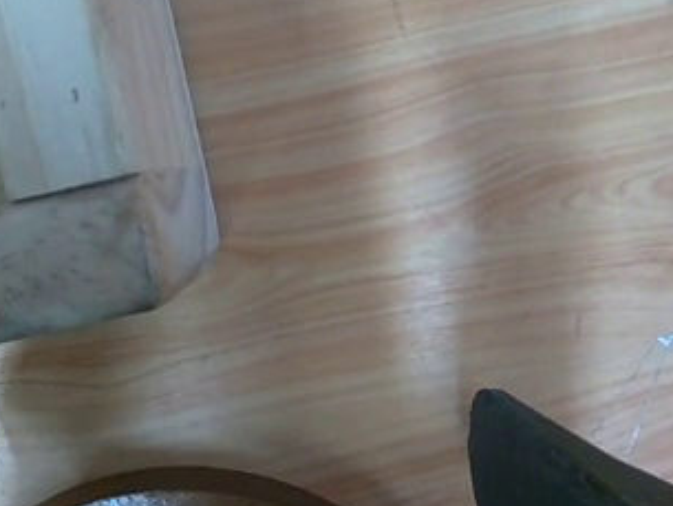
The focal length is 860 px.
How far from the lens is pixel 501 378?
5.97 inches

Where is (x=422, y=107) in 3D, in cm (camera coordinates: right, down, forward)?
(1.4, -2.4, 14.6)

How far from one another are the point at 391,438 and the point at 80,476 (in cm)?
5.8

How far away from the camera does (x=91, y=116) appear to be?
0.09 meters

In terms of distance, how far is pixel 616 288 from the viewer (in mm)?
150

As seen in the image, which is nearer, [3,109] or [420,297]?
[3,109]

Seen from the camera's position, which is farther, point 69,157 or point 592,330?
point 592,330

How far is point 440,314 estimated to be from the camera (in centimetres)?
15.0

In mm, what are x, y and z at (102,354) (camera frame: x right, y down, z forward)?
(-42, 18, 151)

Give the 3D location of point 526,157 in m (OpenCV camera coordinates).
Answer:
(0.031, -0.016, 0.148)

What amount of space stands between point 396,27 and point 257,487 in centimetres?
8.2

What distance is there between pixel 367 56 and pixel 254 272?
4.1cm

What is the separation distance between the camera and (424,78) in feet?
0.48

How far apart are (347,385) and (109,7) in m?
0.08

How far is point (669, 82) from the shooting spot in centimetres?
14.6

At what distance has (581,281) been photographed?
0.15m

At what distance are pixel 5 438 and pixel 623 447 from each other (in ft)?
0.36

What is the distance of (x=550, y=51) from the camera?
146 millimetres

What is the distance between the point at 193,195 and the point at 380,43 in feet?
0.14

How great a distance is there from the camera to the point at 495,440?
13.7cm

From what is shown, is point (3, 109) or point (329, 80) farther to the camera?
point (329, 80)
